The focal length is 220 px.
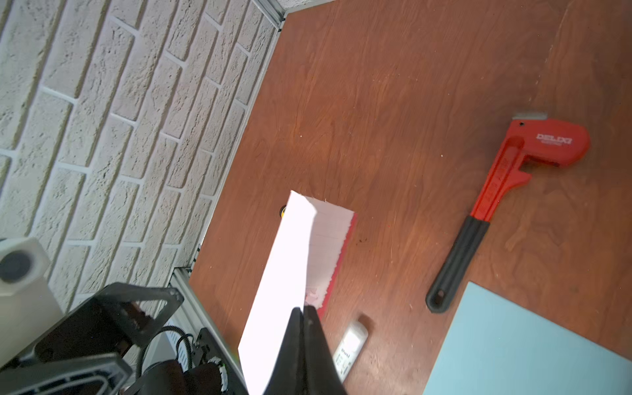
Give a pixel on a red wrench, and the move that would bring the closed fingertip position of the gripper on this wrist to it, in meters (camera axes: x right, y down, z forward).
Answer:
(496, 184), offset (0.210, -0.058, 0.145)

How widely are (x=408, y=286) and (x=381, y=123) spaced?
0.737ft

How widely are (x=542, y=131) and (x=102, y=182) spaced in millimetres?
702

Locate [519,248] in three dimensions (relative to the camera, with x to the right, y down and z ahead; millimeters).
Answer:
(222, 53, 227)

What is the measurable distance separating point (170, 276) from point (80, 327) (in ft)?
1.672

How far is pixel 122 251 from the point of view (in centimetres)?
53.6

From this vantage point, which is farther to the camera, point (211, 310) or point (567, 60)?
point (211, 310)

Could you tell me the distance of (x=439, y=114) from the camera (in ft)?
0.991

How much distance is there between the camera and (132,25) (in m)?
0.432

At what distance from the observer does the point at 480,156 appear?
0.865 feet

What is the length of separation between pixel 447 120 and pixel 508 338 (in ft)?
0.778

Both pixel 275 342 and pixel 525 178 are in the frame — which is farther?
pixel 525 178

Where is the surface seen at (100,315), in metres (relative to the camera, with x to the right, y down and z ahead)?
(-0.187, 0.107, 0.205)

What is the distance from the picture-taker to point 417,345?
0.856 feet

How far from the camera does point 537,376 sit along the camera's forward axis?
20.2 centimetres

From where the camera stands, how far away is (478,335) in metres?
0.231

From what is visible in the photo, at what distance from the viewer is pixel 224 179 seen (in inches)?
26.50

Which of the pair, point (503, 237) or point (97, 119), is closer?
point (503, 237)

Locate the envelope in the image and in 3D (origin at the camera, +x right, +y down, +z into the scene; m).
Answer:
[530, 341], at (0.215, 0.131, 0.209)
